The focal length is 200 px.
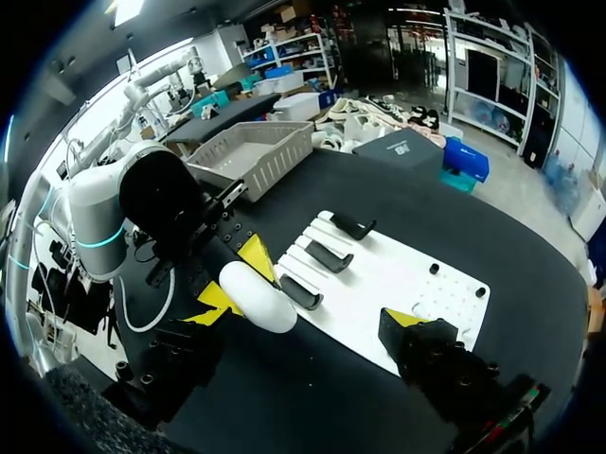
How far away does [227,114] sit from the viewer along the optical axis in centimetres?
113.1

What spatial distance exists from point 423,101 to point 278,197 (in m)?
3.702

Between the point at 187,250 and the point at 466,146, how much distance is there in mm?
1471

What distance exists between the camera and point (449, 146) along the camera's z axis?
0.890 metres

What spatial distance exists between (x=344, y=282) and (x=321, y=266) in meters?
0.040

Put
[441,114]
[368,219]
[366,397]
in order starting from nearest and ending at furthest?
[366,397] → [368,219] → [441,114]

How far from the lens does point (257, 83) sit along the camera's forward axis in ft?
6.967

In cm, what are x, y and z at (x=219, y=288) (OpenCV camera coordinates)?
(-5.9, 3.5, 12.2)

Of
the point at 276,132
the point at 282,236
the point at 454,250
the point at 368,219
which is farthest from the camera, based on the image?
the point at 276,132

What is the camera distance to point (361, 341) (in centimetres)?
20.2

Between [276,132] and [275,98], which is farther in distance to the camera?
[275,98]

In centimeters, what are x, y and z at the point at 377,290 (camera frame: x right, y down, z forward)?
(8.8, 6.7, 23.4)

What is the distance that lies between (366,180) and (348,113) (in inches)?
30.47

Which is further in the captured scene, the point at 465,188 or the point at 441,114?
the point at 441,114

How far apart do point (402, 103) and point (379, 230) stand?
3386mm

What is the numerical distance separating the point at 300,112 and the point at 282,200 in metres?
1.447

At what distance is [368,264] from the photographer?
25.9cm

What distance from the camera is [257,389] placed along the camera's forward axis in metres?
0.195

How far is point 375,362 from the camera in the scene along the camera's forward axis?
18.4 centimetres

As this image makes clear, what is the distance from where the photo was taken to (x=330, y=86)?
2.683 m

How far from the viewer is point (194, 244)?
0.155m

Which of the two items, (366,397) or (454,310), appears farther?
(454,310)

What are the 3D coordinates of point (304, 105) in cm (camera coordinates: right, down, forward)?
(-2.3, -112.9, 143.6)
